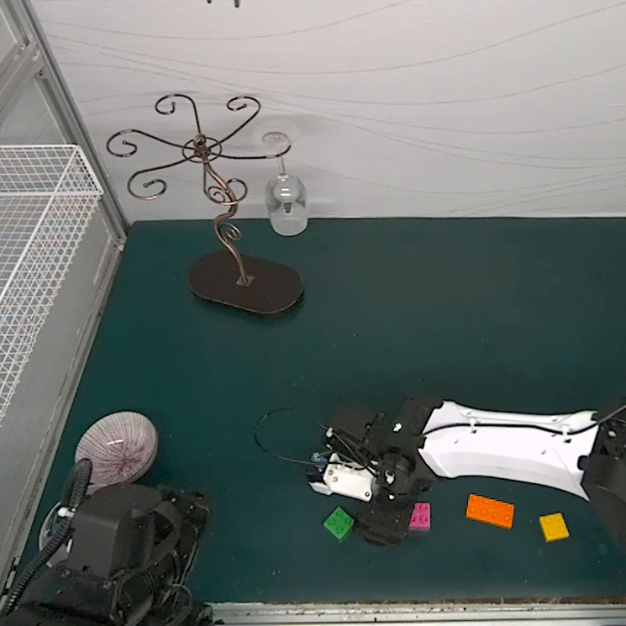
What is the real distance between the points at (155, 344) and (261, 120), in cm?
42.7
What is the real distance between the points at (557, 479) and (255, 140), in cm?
62.7
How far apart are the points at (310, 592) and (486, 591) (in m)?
0.231
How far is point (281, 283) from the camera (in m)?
1.121
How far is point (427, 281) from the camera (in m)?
1.165
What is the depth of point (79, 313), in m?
1.144
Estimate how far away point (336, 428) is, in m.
0.702
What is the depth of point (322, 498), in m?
0.812
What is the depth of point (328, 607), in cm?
81.1
